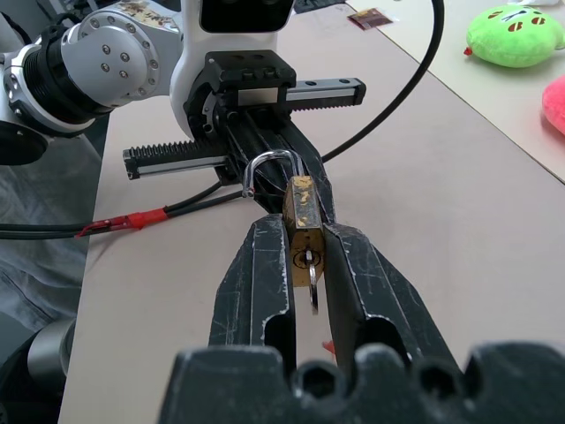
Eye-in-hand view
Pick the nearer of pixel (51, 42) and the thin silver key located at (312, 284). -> The thin silver key located at (312, 284).
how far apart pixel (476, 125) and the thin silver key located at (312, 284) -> Approximately 0.322 m.
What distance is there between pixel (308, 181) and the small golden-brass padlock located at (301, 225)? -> Approximately 0.017 m.
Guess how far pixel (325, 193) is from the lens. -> Approximately 0.137 m.
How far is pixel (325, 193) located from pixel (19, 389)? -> Approximately 0.329 m.
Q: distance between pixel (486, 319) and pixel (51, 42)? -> Approximately 0.330 m.
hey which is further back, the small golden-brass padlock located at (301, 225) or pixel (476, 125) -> Pixel (476, 125).
